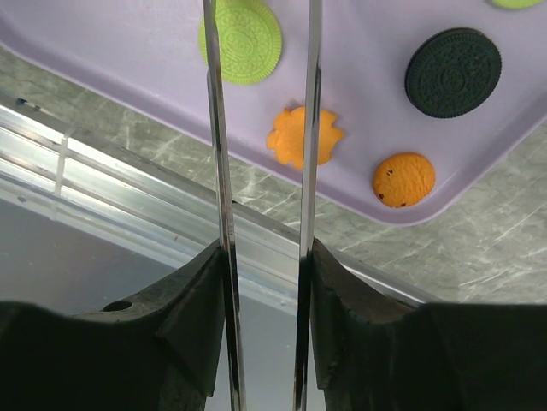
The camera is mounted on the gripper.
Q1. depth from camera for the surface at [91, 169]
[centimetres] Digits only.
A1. 24.6

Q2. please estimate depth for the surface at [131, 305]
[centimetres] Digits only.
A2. 7.7

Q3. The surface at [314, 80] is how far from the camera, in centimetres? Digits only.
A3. 18.8

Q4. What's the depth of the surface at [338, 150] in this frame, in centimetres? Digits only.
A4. 22.0

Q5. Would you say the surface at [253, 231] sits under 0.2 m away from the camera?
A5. no

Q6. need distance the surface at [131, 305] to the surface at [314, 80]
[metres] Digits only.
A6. 0.154

